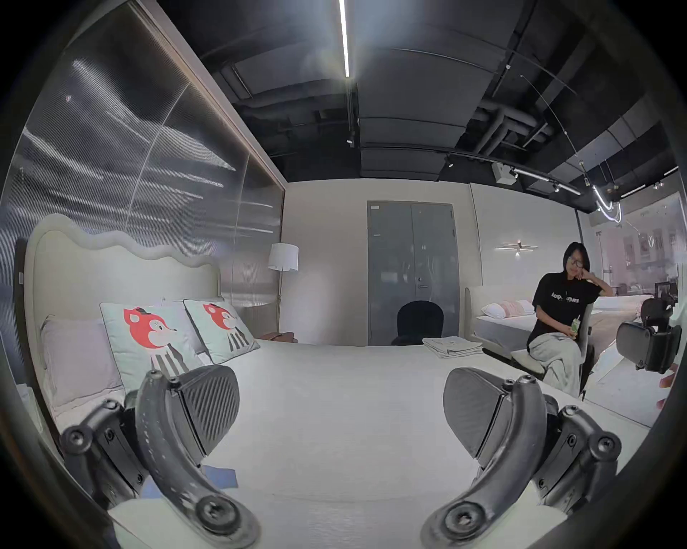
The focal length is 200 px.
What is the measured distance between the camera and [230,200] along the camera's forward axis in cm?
180.6

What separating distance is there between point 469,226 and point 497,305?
1407mm

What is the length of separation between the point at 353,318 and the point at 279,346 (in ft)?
5.815

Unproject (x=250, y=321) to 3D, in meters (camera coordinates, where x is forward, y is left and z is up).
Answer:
(2.199, 1.103, -0.554)

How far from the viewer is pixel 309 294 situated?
9.995ft

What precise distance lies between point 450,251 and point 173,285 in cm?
343.9

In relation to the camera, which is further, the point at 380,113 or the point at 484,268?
the point at 484,268

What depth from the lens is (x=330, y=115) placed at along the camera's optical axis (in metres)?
2.715

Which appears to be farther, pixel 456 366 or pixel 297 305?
pixel 297 305

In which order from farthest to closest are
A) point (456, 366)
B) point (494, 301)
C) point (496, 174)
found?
point (496, 174) > point (494, 301) > point (456, 366)

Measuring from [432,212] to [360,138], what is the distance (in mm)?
1637

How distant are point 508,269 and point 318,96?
13.426 ft

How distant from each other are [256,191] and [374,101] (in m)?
1.776

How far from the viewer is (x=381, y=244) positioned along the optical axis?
10.038 feet

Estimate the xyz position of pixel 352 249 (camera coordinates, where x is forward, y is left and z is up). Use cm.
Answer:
(307.4, -13.5, 37.5)

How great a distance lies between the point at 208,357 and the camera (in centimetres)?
88.0

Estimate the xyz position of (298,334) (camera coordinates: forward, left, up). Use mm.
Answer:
(2989, 694, -931)

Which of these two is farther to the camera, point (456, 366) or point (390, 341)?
point (390, 341)

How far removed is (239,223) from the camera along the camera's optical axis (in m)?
2.009

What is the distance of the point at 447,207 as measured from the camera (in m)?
3.009

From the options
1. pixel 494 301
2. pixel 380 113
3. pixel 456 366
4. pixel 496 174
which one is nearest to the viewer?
pixel 456 366

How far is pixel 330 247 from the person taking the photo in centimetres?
310.3

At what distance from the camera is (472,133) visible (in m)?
2.654
